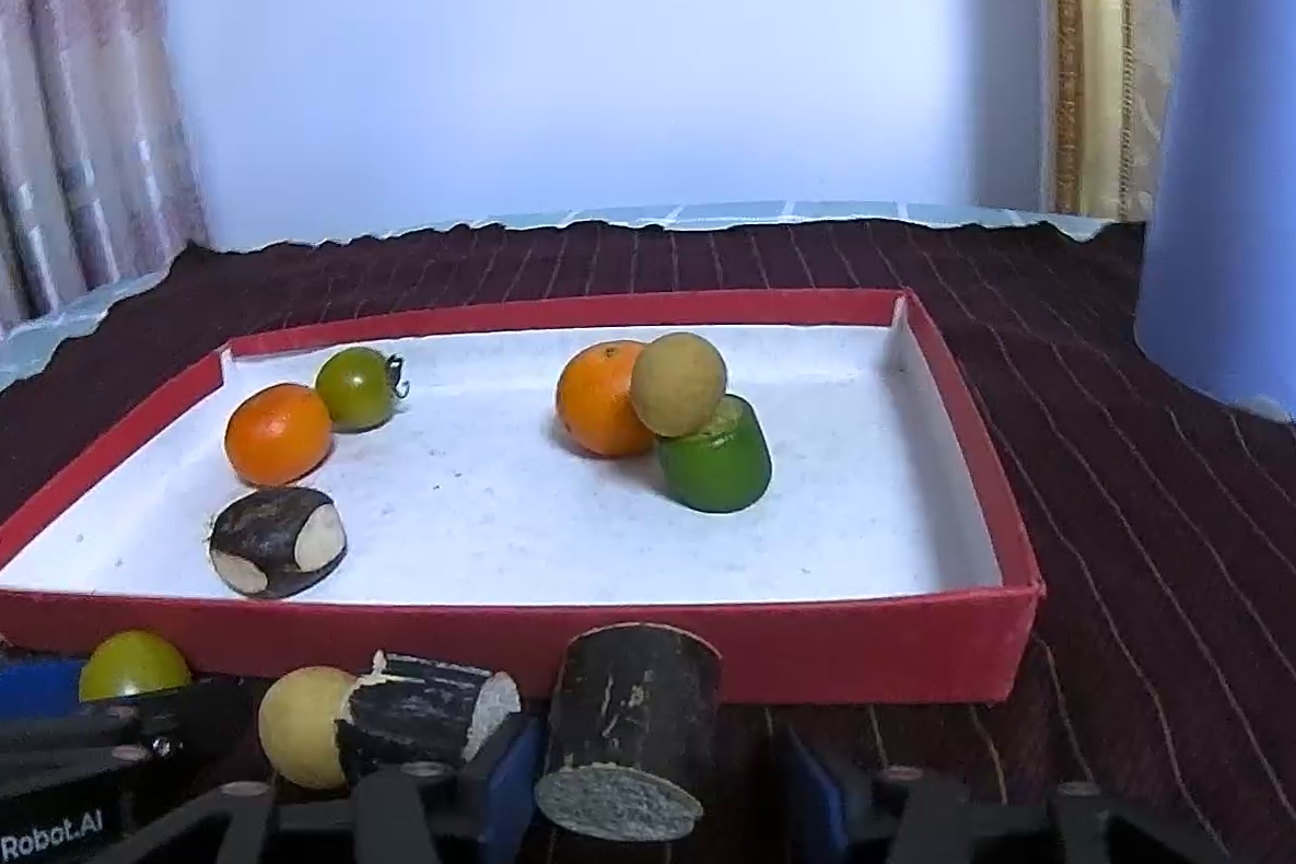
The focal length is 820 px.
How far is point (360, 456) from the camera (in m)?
0.303
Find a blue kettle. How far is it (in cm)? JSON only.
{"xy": [1294, 281], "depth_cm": 24.3}
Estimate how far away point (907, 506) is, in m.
0.241
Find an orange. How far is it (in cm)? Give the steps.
Position in the image: (595, 409)
Endpoints: (596, 344), (609, 456)
Apparent size = √((609 - 596)² + (456 - 344)²) = 113 px
Real size ≈ 3.8 cm
Distance from the camera = focal length · real size / apparent size = 820 · 3.8 / 113 = 27.6 cm
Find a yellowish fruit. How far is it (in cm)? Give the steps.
Position in the image: (675, 385)
Endpoints: (641, 420), (714, 347)
Apparent size = √((714 - 641)² + (420 - 347)²) = 103 px
Real size ≈ 2.9 cm
Distance from the camera = focal length · real size / apparent size = 820 · 2.9 / 103 = 23.1 cm
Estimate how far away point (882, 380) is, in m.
0.311
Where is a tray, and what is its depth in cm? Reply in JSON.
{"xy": [894, 489], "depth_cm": 24.8}
